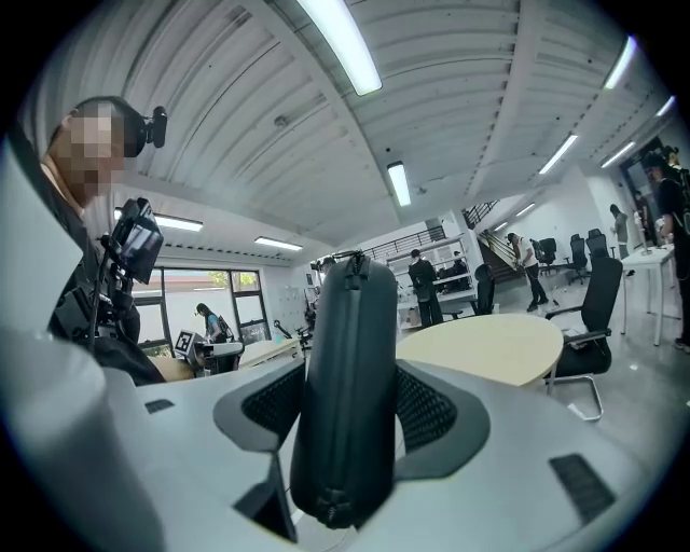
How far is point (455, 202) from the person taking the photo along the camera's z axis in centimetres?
346.8

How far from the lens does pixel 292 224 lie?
3.181 meters

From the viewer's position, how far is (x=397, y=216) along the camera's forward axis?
3.524 meters

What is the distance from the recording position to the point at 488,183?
2752 millimetres

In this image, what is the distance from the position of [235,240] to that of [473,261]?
213.79 inches

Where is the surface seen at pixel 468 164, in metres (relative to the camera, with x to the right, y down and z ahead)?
(2.147, -2.052, 2.152)

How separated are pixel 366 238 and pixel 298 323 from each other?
323.0cm

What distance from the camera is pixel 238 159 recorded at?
1.379 metres

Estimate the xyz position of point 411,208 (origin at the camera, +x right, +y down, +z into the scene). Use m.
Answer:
(1.545, -1.727, 3.639)

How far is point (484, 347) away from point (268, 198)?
2966 millimetres

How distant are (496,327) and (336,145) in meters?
2.344

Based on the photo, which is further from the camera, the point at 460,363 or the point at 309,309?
the point at 309,309

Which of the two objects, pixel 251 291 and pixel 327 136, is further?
pixel 251 291

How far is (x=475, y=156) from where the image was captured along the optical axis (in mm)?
1950

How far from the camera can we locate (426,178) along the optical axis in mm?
2520

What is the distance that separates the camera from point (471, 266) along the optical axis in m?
3.278

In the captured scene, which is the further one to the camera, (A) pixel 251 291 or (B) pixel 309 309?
(B) pixel 309 309

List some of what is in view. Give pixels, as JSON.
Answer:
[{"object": "black zip case", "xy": [346, 366]}]
